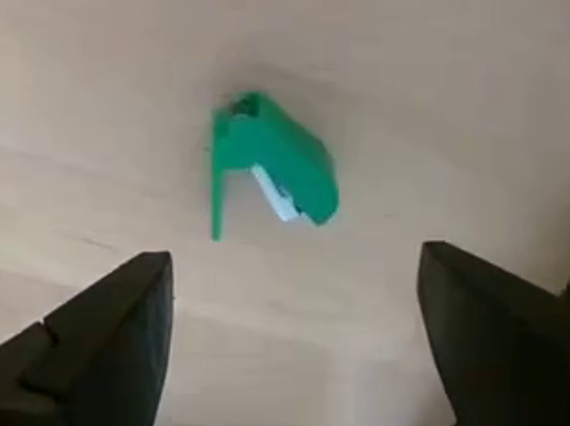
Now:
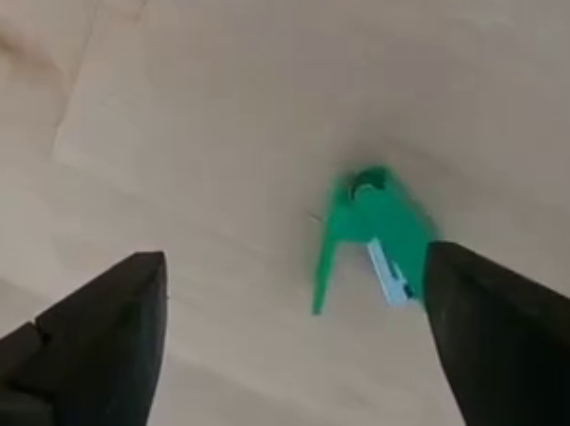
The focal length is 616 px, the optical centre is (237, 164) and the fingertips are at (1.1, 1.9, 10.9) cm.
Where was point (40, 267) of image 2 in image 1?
out of view
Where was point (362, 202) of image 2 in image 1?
[239, 131]
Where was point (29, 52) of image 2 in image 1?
out of view
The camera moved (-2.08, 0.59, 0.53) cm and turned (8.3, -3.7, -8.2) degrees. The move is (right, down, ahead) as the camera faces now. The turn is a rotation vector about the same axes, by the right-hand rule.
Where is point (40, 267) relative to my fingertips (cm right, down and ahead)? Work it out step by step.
Match in image 1: out of view, so can't triangulate
Depth ≈ 19.0 cm
Right of the camera = (x - centre x) × depth / focal length = (40 - 237) × 19.0 / 616 = -6.1 cm
Down from the camera = (y - centre y) × depth / focal length = (267 - 164) × 19.0 / 616 = 3.2 cm
Offset = (right, down, depth) - fingertips = (-6.1, 3.2, 19.0) - (1.1, 1.9, 10.9) = (-7.2, 1.3, 8.1) cm
Between the fingers? no
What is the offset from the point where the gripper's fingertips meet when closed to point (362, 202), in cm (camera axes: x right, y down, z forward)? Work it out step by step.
Match in image 1: (239, 131)
Lens distortion: small
Without the rotation = (239, 131) rotated by (-8.3, 3.7, 8.2) degrees = (277, 224)
Shift in x = 277 - 362 = -85 px
Pixels from centre = 277 - 237 = 40 px
Depth = (focal length × move right - pixels from centre × move ahead) / shift = (616 × (-2.08) - 40 × 0.53) / (-85) = (-1281.28 - 21.2) / (-85) = -1302.48 / (-85) = 15.3 cm
Right of the camera = (x - centre x) × depth / focal length = (362 - 237) × 15.3 / 616 = 3.1 cm
Down from the camera = (y - centre y) × depth / focal length = (202 - 164) × 15.3 / 616 = 0.9 cm
Offset = (right, down, depth) - fingertips = (3.1, 0.9, 15.3) - (1.1, 1.9, 10.9) = (2.0, -1.0, 4.4) cm
Between the fingers? no
